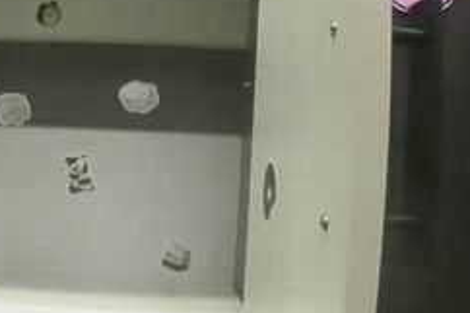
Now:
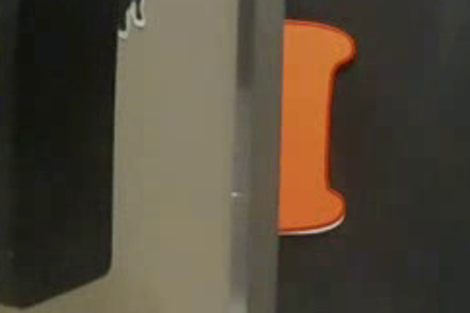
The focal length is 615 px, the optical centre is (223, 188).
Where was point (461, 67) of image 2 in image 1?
[445, 115]
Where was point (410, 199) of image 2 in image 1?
[400, 225]
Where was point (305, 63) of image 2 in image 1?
hidden
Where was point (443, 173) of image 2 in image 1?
[428, 204]
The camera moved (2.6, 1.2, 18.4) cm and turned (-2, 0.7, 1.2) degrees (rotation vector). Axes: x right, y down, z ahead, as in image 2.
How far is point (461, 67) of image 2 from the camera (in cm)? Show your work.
Same point in image 1: (445, 115)
Lens distortion: too large to triangulate
Depth by eye: about 81.3 cm
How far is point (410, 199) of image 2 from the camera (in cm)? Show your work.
Same point in image 1: (400, 225)
Lens distortion: too large to triangulate
Depth by eye: about 80.8 cm
